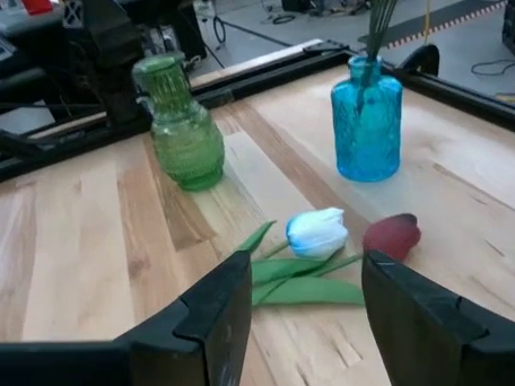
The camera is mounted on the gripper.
how wide the green vase is? Roughly is fine. Tell me briefly.
I'd say 6 centimeters.

From end to end, how long is the green vase? Roughly is fine. Tell me briefly.
Around 14 centimeters, longest side.

Set the gripper width for the white tulip at (316,231): how wide is it? Roughly is fine. Tell me briefly.
It measures about 4 centimeters.

